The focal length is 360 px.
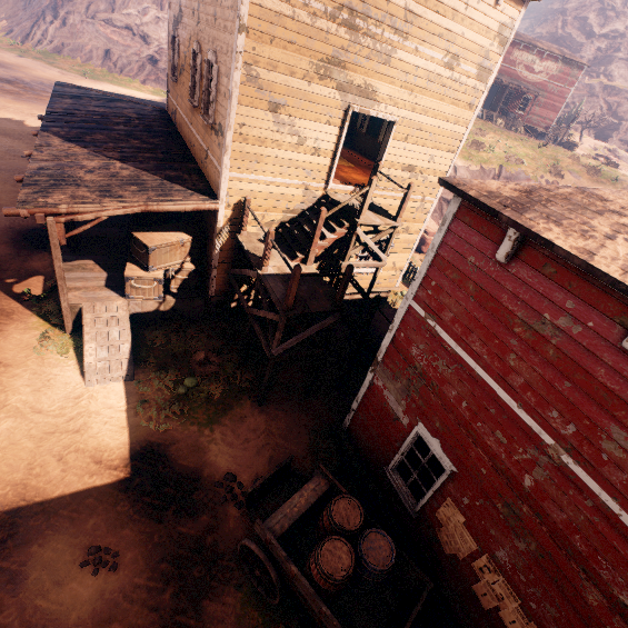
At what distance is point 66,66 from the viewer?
37210 mm

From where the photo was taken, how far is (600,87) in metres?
46.5

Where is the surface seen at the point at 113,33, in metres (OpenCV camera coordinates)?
(-22.63, -31.87, 40.43)

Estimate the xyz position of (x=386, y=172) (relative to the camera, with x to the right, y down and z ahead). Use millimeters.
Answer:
(2388, -4632, 11433)

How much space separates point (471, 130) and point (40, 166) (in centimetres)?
3215

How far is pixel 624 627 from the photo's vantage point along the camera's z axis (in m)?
3.95

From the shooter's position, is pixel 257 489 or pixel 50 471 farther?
pixel 50 471

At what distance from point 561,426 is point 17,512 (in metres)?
9.16

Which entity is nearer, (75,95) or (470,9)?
(470,9)

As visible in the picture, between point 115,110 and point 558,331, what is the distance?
1791cm

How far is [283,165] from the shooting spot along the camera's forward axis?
986 centimetres

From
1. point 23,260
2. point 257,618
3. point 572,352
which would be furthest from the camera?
point 23,260

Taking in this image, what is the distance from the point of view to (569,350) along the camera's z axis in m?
4.18

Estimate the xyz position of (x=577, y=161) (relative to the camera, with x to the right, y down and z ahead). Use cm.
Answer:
(2214, -1279, 2866)

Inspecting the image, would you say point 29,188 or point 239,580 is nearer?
point 239,580

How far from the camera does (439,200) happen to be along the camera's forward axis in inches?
1020

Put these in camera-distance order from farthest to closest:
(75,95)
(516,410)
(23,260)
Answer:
(75,95) → (23,260) → (516,410)

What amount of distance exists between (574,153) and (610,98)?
25055 millimetres

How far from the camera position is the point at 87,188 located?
9172mm

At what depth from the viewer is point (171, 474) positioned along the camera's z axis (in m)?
8.03

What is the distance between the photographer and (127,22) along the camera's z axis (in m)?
40.4

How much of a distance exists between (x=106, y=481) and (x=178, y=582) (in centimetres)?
251

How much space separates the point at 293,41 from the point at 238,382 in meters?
8.77
